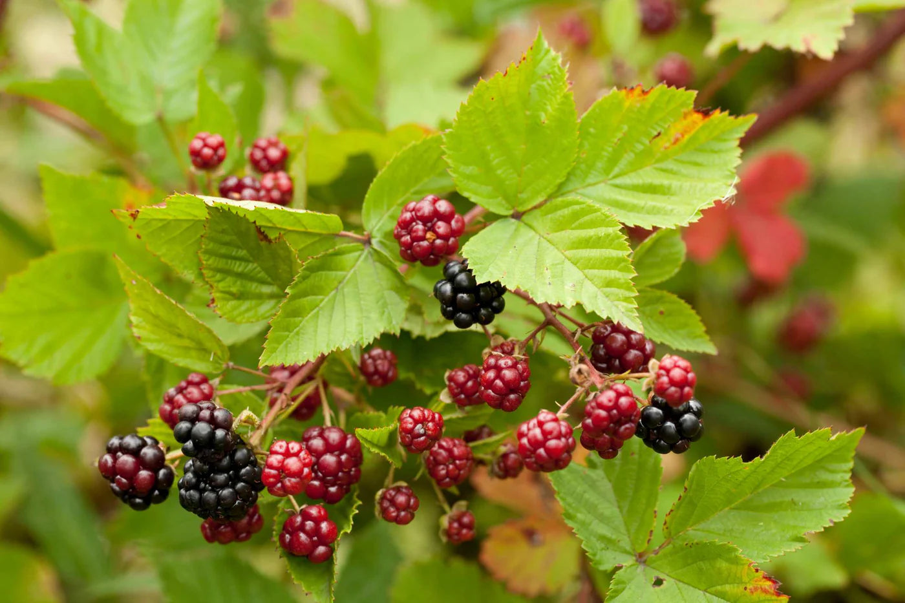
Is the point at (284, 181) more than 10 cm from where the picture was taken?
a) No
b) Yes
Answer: b
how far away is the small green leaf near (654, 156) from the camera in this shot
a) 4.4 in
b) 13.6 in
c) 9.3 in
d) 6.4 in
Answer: c
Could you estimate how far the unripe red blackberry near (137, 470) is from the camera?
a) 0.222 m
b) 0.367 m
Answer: a
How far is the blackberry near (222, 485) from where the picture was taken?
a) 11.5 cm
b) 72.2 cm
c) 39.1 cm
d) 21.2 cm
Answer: d
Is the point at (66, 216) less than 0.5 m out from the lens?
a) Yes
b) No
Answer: a
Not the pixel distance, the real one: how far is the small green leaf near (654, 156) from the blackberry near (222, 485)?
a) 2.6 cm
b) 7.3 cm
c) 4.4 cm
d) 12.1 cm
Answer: d
